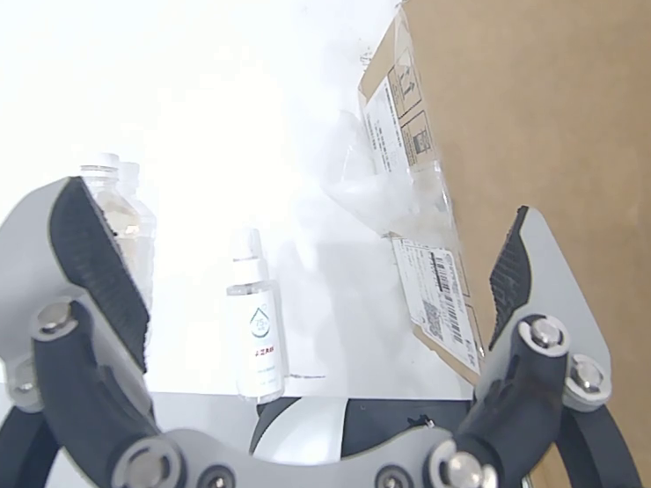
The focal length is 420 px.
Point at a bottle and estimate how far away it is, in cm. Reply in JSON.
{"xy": [253, 326], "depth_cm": 33.6}
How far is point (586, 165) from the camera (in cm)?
16.2
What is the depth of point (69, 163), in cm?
37.1
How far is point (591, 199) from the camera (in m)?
0.163
